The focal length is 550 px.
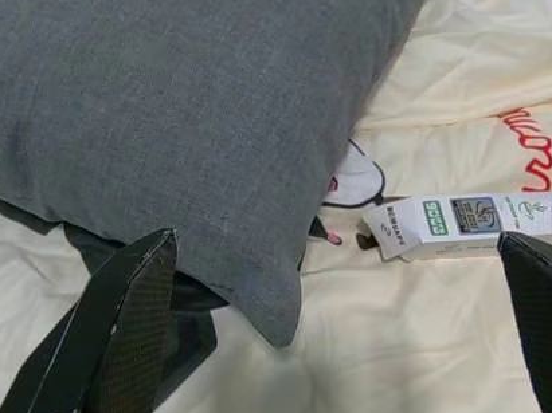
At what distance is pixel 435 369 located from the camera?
290mm

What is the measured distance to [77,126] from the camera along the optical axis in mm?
236

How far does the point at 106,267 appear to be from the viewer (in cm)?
9.4

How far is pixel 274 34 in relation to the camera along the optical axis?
0.256 metres

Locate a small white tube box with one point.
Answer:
(497, 224)

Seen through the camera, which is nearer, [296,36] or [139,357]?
[139,357]

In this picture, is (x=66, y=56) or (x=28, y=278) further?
(x=28, y=278)

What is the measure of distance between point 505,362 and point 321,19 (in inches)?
8.08

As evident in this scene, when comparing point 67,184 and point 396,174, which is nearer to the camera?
point 67,184

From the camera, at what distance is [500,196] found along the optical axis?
312 mm

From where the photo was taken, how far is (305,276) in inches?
12.13

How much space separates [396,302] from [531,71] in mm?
225

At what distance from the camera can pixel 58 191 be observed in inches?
9.93

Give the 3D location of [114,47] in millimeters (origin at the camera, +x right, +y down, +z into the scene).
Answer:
(-72, -71, 244)

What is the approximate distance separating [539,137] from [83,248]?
307 mm

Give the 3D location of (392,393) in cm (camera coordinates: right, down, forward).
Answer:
(6.0, 9.6, 28.6)

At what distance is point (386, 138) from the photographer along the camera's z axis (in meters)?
0.366

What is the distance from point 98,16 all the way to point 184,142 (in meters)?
0.081
